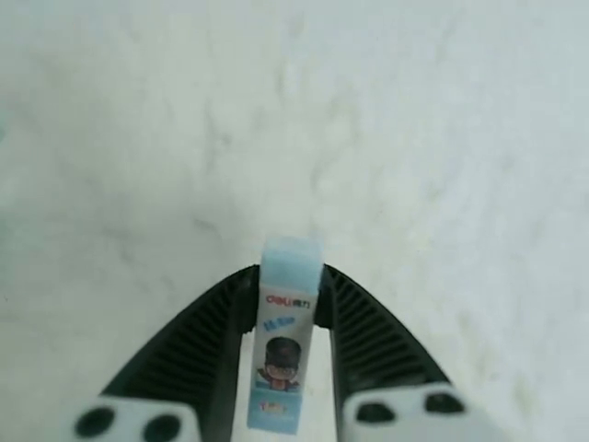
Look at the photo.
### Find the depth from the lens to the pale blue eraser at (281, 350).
0.13 m.

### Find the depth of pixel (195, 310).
0.11 m.

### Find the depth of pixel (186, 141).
0.18 m.

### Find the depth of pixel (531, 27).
0.20 m.

